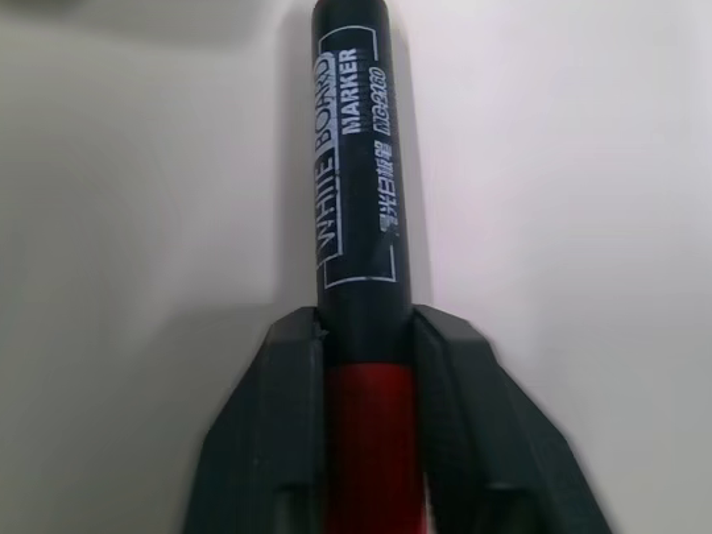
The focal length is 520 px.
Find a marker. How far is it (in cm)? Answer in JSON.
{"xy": [375, 532], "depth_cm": 7.8}
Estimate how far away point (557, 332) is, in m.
0.10
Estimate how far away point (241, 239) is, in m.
0.12
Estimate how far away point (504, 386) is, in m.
0.07
